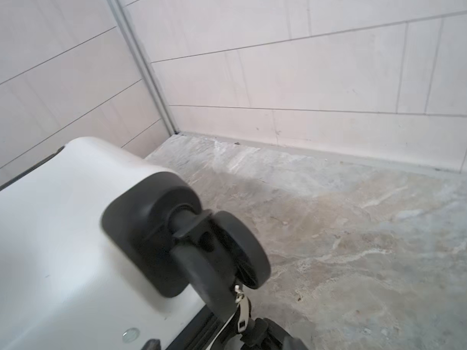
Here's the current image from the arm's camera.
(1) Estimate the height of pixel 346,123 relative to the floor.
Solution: 5.2 centimetres.
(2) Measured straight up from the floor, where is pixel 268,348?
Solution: 3.3 centimetres.
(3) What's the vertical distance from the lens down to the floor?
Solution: 32.6 centimetres.
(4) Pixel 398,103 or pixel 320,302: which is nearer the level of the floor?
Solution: Pixel 320,302.
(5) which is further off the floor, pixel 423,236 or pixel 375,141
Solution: Pixel 375,141.
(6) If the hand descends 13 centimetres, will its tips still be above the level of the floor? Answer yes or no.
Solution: Yes.
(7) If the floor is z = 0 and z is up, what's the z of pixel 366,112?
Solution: 7.4 centimetres.
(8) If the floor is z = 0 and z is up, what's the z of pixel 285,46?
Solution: 19.0 centimetres.
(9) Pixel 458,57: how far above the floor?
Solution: 14.8 centimetres.
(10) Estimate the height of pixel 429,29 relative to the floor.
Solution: 18.5 centimetres.
